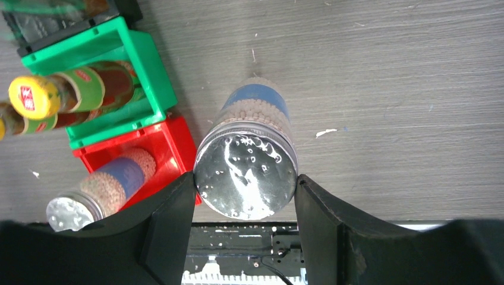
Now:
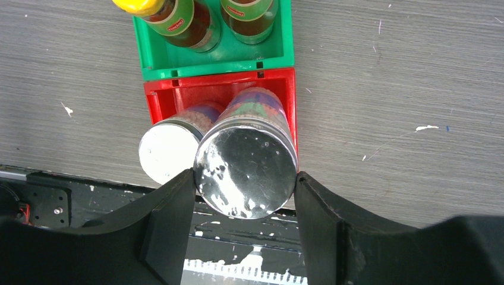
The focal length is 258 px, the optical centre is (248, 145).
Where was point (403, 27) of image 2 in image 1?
[274, 50]
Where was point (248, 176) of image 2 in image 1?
moved
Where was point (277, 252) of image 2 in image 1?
[229, 258]
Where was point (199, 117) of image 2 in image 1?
[100, 177]
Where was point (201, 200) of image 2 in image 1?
hidden
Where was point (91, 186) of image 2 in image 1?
hidden
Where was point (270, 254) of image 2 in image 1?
[223, 261]
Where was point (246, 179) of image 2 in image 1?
moved
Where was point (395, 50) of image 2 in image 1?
[274, 71]
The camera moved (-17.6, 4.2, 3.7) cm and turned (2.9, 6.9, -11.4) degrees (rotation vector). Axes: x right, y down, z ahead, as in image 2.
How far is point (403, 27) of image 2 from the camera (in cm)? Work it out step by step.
Match in image 1: (274, 50)
Lens distortion: small
Without the rotation = (274, 50) rotated by (-2.9, -6.9, 11.4) degrees = (259, 69)
Shift in x = 259 - 403 = -144 px
Pixels from centre = 259 - 248 = 11 px
Depth = (focal length · move right - pixels from centre · move ahead) / shift = (258 · (-17.6) - 11 · 3.7) / (-144) = (-4540.8 - 40.7) / (-144) = -4581.5 / (-144) = 31.8 cm
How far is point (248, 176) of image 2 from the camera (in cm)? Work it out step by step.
Match in image 1: it moved, so can't triangulate
Depth by eye ≈ 13.7 cm
